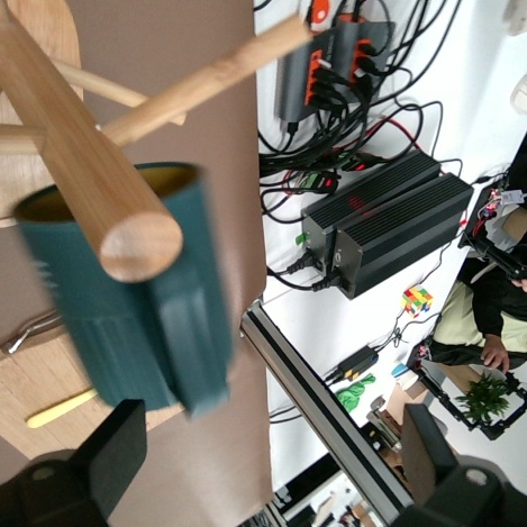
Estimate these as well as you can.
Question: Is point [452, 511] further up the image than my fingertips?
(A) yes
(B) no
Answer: B

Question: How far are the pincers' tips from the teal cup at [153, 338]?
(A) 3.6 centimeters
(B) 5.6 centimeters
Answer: B

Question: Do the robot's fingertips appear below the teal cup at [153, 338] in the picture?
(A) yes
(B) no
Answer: A

